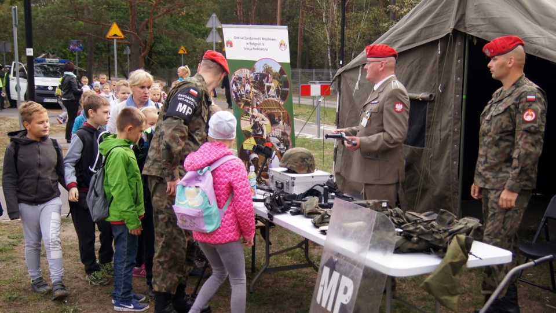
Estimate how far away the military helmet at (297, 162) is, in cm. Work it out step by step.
Edges: (279, 162), (315, 162)
True size ≈ 31.6 cm
Size in the image = 315 − 279 = 36 px
Focal length ≈ 520 px
Depth = focal length × true size ÷ size in the image = 520 × 31.6 ÷ 36 = 456.4 cm
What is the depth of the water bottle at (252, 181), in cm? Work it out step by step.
Edges: (249, 166), (255, 196)
True size ≈ 25.3 cm
Size in the image = √((255 − 249)² + (196 − 166)²) = 31 px
Depth = focal length × true size ÷ size in the image = 520 × 25.3 ÷ 31 = 424.4 cm
